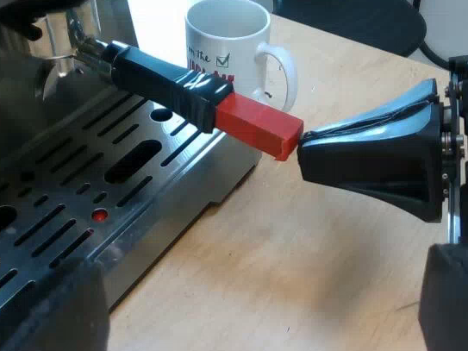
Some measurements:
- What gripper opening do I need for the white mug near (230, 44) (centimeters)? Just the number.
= 7.5
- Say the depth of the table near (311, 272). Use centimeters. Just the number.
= 40.1
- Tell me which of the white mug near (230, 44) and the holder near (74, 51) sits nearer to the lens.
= holder
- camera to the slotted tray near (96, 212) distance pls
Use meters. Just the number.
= 0.362
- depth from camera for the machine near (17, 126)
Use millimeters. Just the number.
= 388
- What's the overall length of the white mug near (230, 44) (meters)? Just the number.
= 0.116
